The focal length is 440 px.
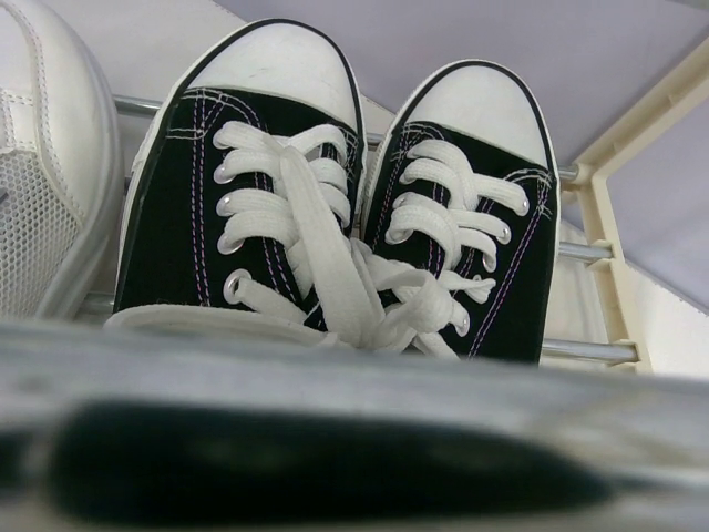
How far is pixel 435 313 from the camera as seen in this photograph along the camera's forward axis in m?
0.120

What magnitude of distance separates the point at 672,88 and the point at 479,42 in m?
0.099

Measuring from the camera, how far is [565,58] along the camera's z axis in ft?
0.743

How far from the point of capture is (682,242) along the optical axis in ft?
0.881

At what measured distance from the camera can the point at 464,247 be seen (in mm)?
162

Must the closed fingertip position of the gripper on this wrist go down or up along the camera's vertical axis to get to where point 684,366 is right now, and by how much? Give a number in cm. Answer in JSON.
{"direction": "down", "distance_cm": 4.1}

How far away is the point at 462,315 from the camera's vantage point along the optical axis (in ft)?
0.486

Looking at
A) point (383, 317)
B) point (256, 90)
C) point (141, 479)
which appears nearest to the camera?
point (141, 479)

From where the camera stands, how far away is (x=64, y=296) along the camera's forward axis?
0.157m

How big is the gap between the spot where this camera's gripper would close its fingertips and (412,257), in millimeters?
33

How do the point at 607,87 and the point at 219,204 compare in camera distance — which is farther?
the point at 607,87

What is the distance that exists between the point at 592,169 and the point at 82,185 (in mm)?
258

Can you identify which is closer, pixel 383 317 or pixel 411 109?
pixel 383 317

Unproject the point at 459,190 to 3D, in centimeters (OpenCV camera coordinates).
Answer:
(4.0, -3.0, 16.6)

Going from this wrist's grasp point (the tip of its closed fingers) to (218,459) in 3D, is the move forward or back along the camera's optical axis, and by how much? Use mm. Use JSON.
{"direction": "back", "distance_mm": 117}

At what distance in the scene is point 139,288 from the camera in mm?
133

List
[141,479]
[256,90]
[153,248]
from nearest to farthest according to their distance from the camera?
[141,479]
[153,248]
[256,90]

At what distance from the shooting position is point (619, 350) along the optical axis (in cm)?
22.1

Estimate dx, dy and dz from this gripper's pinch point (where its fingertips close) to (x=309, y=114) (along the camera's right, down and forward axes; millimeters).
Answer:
(-15, -79, 23)

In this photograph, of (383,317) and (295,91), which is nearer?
(383,317)

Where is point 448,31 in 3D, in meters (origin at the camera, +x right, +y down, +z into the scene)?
(0.052, -0.134, 0.244)

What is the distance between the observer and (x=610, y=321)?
0.753 ft

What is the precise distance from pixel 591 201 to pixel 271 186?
19.3 cm

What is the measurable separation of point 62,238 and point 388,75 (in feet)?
0.700

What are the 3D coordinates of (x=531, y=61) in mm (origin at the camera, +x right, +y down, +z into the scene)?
(96, -113, 236)

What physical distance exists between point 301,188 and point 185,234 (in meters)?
0.041

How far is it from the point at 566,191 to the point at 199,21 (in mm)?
265
